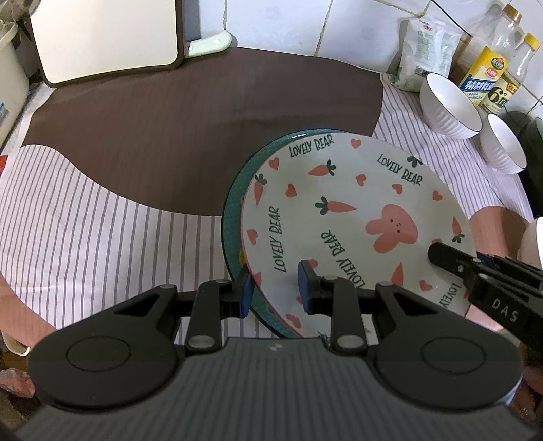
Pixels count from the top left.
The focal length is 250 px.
Which one is farther, camera-wise: the brown mat at <203, 118> or the teal plate at <233, 217>? The farther one is the brown mat.
Which one is farther, camera-wise: the surface at <222, 176> or the surface at <284, 6>? The farther one is the surface at <284, 6>.
Which one is farther, camera-wise: the surface at <371, 56> or the white rabbit-and-carrot plate at <339, 217>? The farther one is the surface at <371, 56>.
Which one is farther, camera-wise: the surface at <334, 271> or the surface at <216, 249>? The farther one is the surface at <216, 249>.
From this vantage point, how far off is the surface at <90, 245>? Maybe 0.192 metres.
From the camera, how far is the surface at <157, 203>? The camera is 0.219 metres from the surface at <157, 203>.
Distance between the white rabbit-and-carrot plate at <339, 217> and the teal plate at <233, 217> please 0.083 metres or so.
